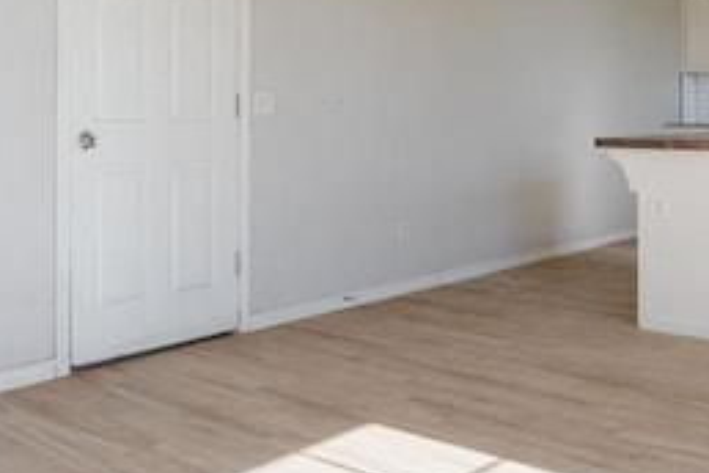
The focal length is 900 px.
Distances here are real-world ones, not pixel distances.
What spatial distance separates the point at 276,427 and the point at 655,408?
1357mm

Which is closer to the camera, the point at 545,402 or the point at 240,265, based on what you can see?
the point at 545,402

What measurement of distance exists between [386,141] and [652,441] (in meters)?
2.65

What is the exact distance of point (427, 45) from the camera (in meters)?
5.37

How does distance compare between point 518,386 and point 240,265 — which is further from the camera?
point 240,265

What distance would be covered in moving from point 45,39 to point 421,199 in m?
2.49

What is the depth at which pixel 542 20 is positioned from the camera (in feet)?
20.5

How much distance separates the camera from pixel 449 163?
562 cm

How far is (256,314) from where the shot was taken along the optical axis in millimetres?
4635

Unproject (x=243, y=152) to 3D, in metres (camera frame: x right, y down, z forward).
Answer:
(-0.53, -0.42, 4.46)

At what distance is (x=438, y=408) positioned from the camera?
339 centimetres

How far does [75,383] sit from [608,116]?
4728 millimetres

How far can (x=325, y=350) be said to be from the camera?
422cm

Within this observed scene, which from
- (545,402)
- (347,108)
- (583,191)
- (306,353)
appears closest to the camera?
(545,402)

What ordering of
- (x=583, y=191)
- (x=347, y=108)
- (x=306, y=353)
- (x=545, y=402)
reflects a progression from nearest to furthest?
(x=545, y=402) < (x=306, y=353) < (x=347, y=108) < (x=583, y=191)

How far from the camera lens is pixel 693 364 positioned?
381 cm

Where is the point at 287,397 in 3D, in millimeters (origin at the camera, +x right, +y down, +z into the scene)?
(-240, 591, 3575)

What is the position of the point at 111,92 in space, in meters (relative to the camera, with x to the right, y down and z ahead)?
(-1.03, -0.63, 3.94)

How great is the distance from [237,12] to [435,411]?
2.16 meters

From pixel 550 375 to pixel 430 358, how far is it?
0.56 meters

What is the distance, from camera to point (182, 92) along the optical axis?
4.18 metres

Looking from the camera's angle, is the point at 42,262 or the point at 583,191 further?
the point at 583,191

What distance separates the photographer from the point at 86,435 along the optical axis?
3238 mm
